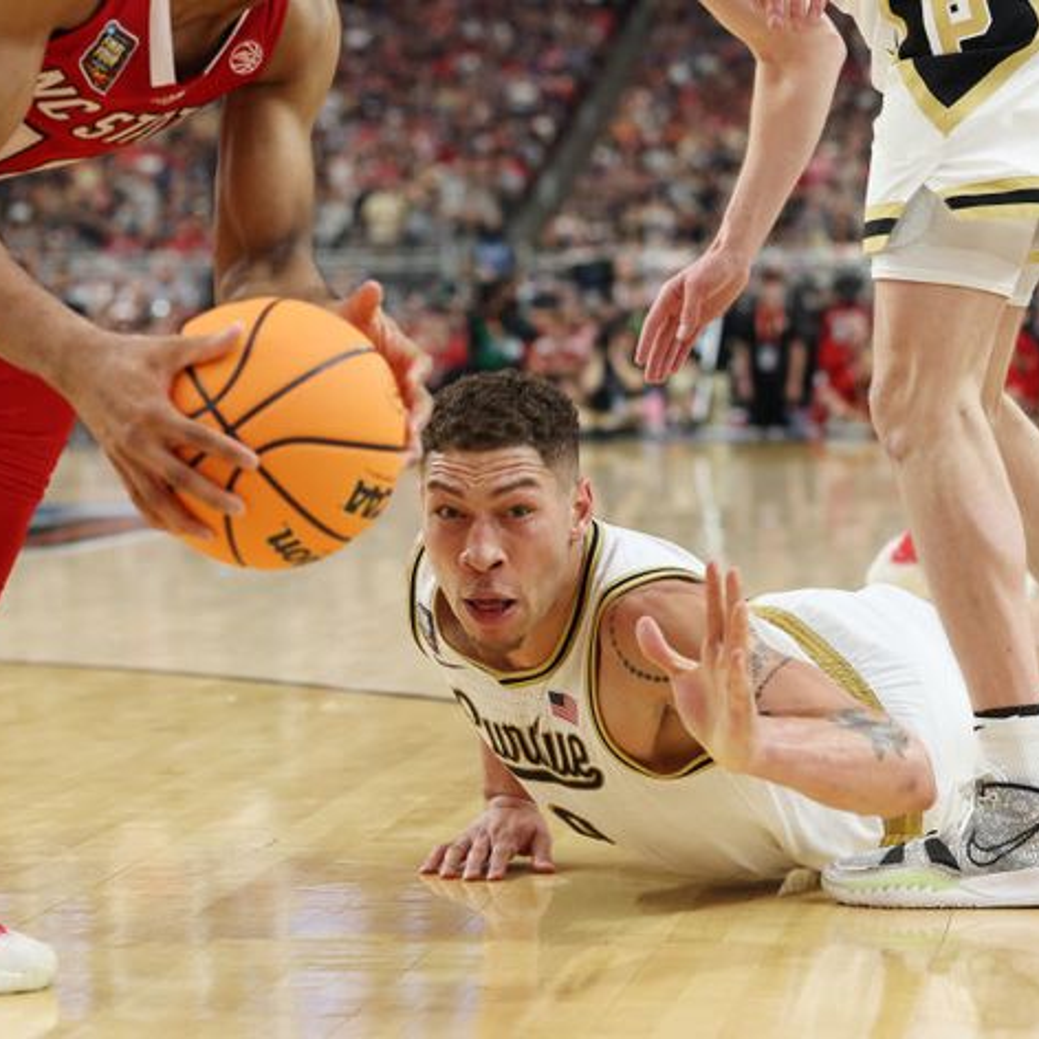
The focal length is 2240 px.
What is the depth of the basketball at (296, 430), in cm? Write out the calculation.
Opposite edges: (289, 298), (289, 568)
True size across the line of sight ≈ 32.2 cm
Apparent size = 568 - 298 = 270 px
Depth = focal length * true size / apparent size = 2240 * 32.2 / 270 = 267.1 cm
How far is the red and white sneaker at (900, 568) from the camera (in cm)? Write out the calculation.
Opposite edges: (908, 530), (908, 591)
True size across the line of sight ≈ 17.1 cm
Apparent size = 591 - 530 = 61 px
Depth = focal length * true size / apparent size = 2240 * 17.1 / 61 = 627.9 cm
